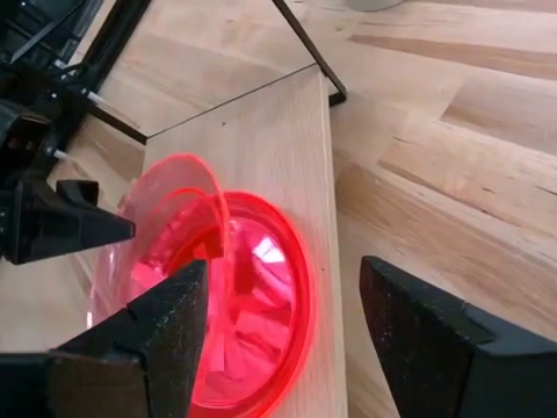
Q: Depth estimate for the point at (428, 247), please. I need it in m.
A: 0.246
Q: Depth estimate for the point at (404, 264), please. I need it in m.
A: 0.251
Q: Depth estimate for the point at (263, 267), please. I need it in m.
A: 0.239
Q: Depth estimate for the point at (257, 367), please. I need it in m.
A: 0.217
